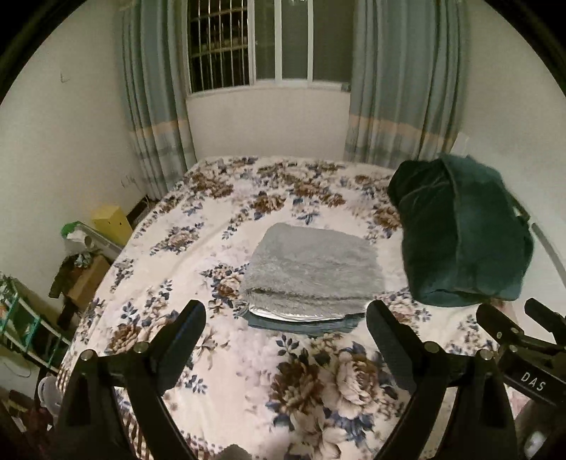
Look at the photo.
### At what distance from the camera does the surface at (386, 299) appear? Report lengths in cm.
Depth: 66.6 centimetres.

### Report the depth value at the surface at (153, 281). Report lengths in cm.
Looks like 69.6 centimetres.

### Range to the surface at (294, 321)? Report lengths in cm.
52.3 centimetres.

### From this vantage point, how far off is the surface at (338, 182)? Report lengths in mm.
Roughly 1167 millimetres from the viewpoint.

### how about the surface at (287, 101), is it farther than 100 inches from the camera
No

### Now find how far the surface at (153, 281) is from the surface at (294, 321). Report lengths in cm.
I get 54.8 centimetres.

